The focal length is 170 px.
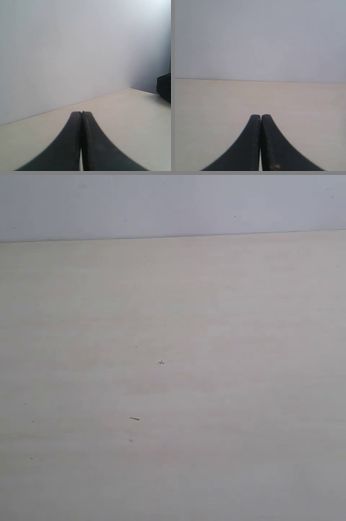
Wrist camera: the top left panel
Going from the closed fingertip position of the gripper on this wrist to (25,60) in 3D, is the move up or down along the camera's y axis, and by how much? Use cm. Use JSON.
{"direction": "up", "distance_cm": 12.5}

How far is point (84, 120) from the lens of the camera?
0.10m

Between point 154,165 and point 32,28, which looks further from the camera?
point 32,28

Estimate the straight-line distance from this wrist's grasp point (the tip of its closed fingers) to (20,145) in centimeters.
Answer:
51.3

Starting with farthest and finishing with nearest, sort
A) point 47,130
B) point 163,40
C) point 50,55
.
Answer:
point 163,40
point 50,55
point 47,130

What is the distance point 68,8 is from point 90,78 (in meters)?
0.36

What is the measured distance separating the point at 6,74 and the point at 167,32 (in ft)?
3.72

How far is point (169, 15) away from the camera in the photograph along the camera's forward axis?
1222 mm

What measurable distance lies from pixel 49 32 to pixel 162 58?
94.2cm

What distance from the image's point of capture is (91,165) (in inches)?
2.49

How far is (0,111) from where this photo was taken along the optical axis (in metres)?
0.67

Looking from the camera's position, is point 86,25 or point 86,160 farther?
point 86,25

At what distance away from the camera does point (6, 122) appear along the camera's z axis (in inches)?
27.30

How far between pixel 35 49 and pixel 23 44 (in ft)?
0.17

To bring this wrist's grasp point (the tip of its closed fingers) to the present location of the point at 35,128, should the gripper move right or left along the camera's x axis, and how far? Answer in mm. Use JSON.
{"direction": "left", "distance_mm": 188}

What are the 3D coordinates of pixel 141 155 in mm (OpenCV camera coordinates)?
(157, 195, 505)

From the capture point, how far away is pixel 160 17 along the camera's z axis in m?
1.16

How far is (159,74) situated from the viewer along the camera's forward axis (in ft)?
4.47

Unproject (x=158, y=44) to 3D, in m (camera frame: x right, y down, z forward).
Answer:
(0.505, -0.285, 1.232)

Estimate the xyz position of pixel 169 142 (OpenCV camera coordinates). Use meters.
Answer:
(0.259, 0.177, 0.562)

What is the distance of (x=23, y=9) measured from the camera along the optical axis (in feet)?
2.04

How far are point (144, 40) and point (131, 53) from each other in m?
0.14

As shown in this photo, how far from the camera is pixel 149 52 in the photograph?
1.19 m

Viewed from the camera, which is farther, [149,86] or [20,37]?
[149,86]

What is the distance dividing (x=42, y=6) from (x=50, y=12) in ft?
0.12

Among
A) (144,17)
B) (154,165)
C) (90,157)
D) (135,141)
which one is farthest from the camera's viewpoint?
(144,17)

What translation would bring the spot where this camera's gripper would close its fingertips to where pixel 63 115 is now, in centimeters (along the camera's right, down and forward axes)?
(-9.3, 10.5, 64.8)
